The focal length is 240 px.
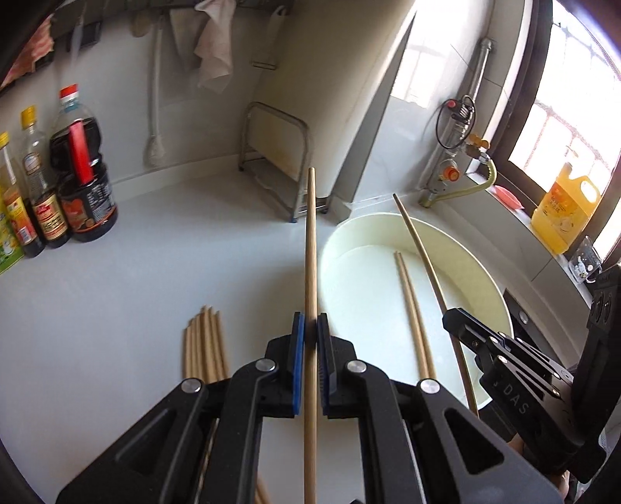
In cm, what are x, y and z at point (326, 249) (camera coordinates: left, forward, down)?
(-1.8, 25.8, -1.2)

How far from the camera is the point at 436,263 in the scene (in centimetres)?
36.8

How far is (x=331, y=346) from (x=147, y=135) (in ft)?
1.538

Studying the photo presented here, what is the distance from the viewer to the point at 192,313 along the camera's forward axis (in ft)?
0.832

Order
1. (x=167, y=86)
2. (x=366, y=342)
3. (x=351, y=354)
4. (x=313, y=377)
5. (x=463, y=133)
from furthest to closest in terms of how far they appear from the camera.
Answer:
(x=463, y=133)
(x=167, y=86)
(x=366, y=342)
(x=313, y=377)
(x=351, y=354)

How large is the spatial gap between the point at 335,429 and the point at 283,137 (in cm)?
41.2

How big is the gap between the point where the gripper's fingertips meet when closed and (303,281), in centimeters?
19.5

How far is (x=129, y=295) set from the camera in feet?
0.796

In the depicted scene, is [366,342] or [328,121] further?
[328,121]

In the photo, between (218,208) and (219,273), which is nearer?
(219,273)

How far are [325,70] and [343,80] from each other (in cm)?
4.3

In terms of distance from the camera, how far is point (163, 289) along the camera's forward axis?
10.38 inches

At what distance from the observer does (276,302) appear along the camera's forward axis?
294 mm

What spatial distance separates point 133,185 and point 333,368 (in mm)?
489

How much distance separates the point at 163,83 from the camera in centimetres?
26.7

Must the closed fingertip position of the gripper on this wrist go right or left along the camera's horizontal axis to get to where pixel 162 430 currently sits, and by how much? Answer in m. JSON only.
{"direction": "left", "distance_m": 0.042}

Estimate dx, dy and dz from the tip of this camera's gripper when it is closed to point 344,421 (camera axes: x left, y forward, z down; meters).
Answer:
(-0.036, 0.074, 0.135)

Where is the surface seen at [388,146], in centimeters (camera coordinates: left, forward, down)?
(-13.4, 35.8, -19.4)

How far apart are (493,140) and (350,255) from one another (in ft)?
1.900

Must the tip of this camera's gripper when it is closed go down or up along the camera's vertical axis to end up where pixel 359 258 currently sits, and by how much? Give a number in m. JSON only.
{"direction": "up", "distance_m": 0.037}

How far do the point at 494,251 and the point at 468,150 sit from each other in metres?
0.263

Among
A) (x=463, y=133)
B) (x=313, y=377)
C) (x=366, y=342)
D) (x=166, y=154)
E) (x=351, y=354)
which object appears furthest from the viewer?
(x=463, y=133)

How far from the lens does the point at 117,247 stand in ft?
0.935

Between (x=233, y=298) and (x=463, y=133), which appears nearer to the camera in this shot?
(x=233, y=298)

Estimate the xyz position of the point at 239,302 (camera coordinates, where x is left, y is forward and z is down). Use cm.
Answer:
(8.7, 28.0, 5.3)

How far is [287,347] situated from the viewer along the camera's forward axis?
0.090 meters

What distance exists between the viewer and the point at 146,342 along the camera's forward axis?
0.211 meters
